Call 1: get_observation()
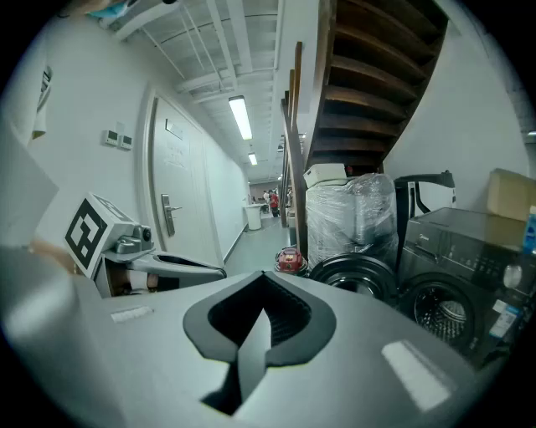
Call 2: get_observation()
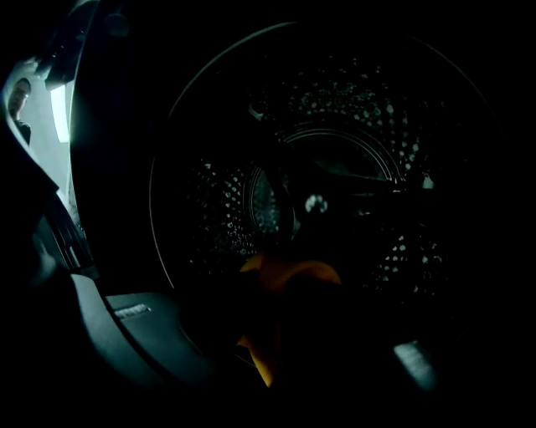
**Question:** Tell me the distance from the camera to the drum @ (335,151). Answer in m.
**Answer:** That's 0.33 meters.

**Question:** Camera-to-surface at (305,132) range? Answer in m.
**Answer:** It's 0.35 meters away.

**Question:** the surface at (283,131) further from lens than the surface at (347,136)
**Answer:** Yes.

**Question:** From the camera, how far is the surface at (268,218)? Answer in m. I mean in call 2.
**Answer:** Maybe 0.47 meters.

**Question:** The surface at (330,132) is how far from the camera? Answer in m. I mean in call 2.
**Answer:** Roughly 0.32 meters.

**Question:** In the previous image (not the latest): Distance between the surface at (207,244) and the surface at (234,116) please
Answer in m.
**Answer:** 1.80 meters

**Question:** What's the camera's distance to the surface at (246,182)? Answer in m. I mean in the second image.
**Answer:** Looks like 0.45 meters.

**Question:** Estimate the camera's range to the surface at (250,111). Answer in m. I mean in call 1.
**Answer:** Approximately 1.88 meters.

